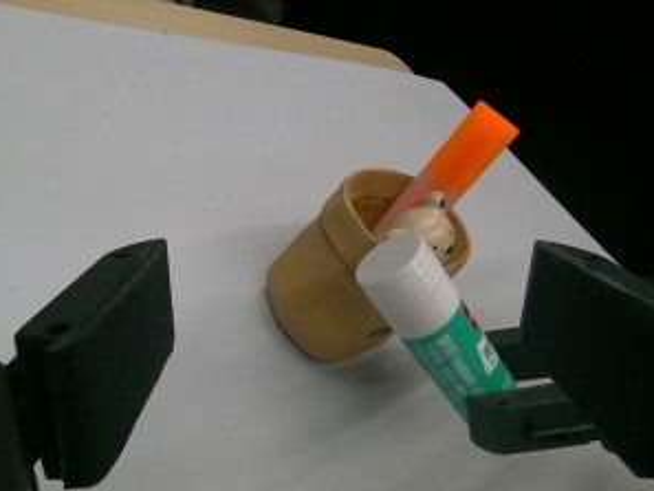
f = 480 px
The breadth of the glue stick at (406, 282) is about 23 mm.
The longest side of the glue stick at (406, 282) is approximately 63 mm.
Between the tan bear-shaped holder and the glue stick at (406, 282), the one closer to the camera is the glue stick.
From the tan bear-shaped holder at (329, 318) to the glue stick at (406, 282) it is 80 mm.
